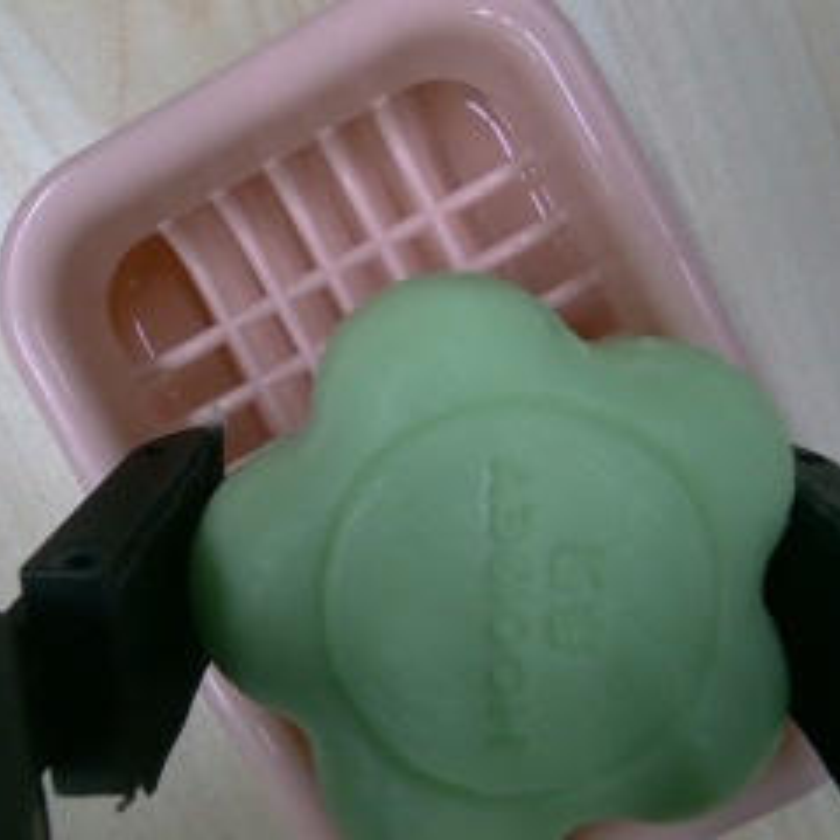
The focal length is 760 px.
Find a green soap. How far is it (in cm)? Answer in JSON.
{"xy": [481, 554], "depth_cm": 6.6}
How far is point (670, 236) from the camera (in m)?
0.10
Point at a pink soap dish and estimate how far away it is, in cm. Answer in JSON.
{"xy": [407, 148], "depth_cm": 11.5}
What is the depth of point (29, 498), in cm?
13.6
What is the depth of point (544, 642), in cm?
6.7
